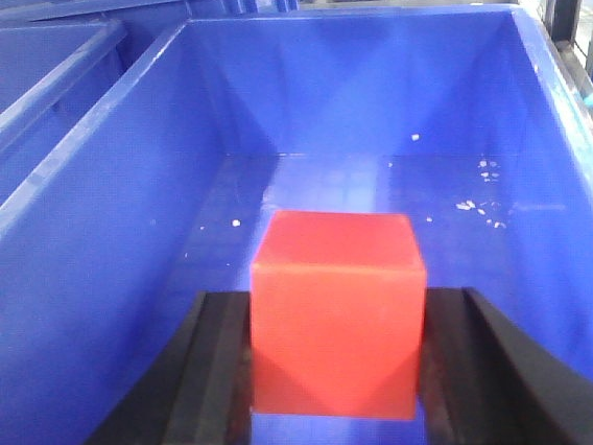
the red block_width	35mm
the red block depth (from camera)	105mm
